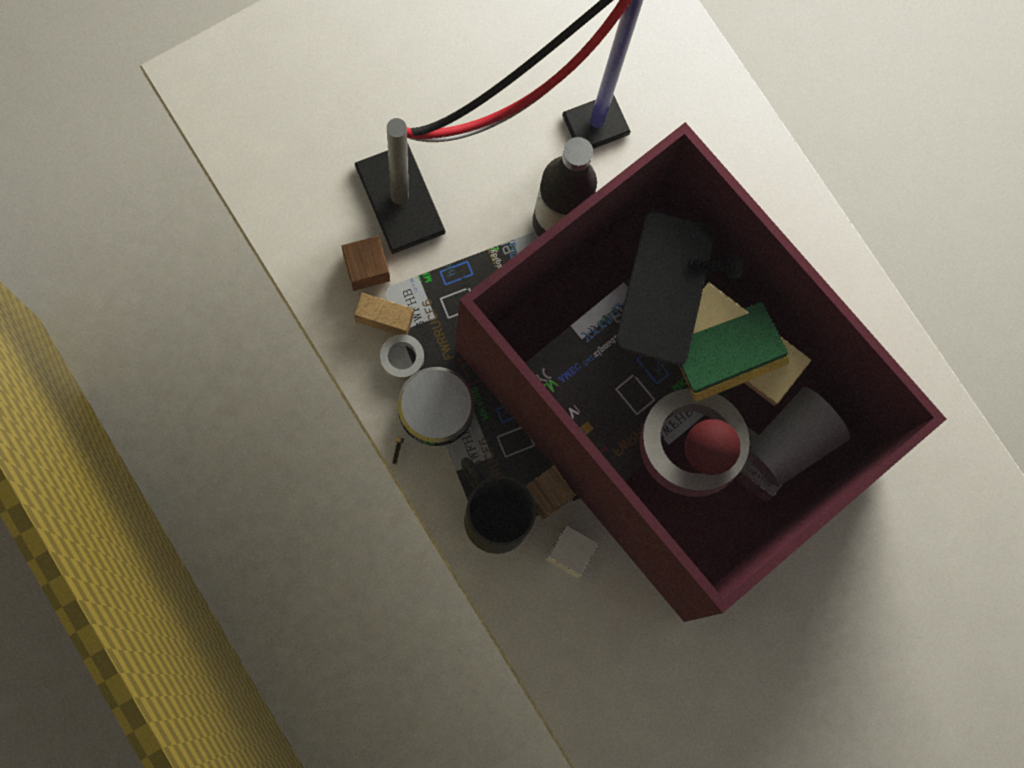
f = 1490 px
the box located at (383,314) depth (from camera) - 166 centimeters.
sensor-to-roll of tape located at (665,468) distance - 153 centimeters.
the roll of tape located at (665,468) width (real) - 11 centimeters.
